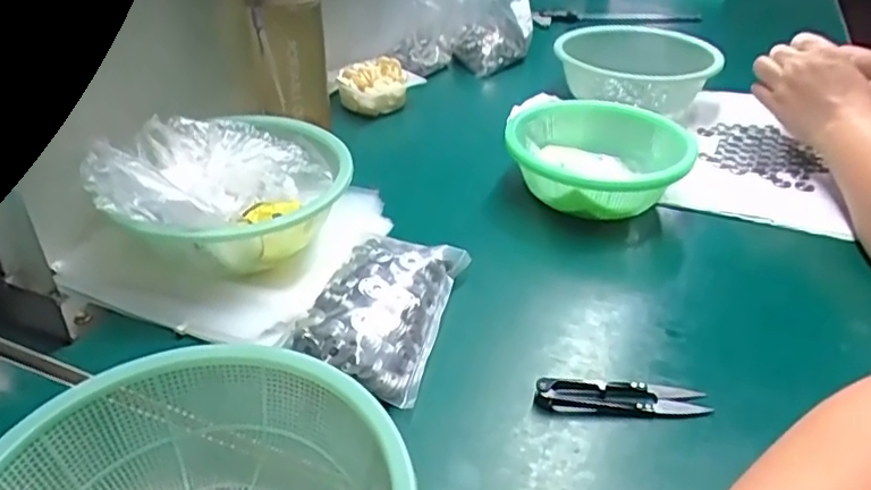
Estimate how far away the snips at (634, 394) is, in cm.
39.9
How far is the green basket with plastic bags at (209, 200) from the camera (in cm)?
51.2
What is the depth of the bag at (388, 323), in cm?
44.4
